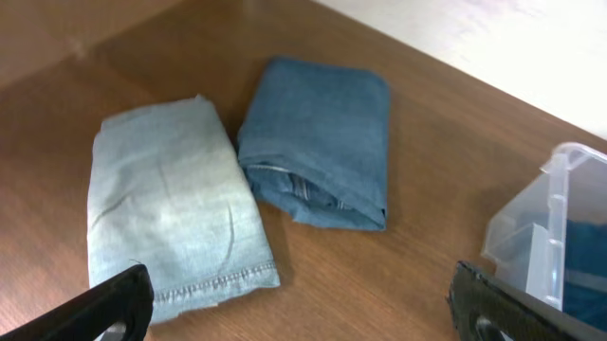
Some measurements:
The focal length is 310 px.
Which of the container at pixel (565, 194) and the denim at pixel (175, 222) has the smaller distance to the fingertips?
Answer: The denim
distance from camera to the blue cloth at pixel (313, 135)? Round it. Write numbers in words.
Answer: Thirty-seven centimetres
Is the blue cloth at pixel (313, 135) on the gripper's right or left side?
Answer: Right
